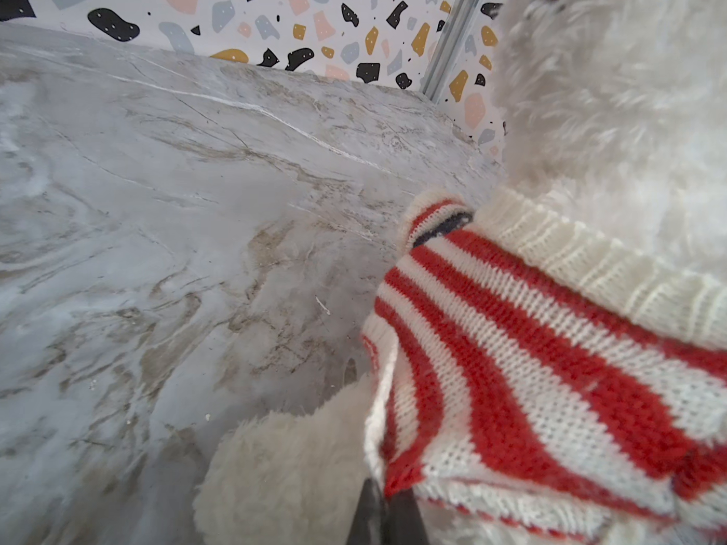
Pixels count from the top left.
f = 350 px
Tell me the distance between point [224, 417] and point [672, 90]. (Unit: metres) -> Best guess: 0.225 metres.
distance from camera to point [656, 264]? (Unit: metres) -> Around 0.073 metres.
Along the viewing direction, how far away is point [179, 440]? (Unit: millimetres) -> Point [179, 440] sits about 184 millimetres away.
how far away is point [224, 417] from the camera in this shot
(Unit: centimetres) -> Point [224, 417] sits about 19.9 centimetres away.
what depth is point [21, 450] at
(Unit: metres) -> The depth is 0.162 metres.
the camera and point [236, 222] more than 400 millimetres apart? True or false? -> False.
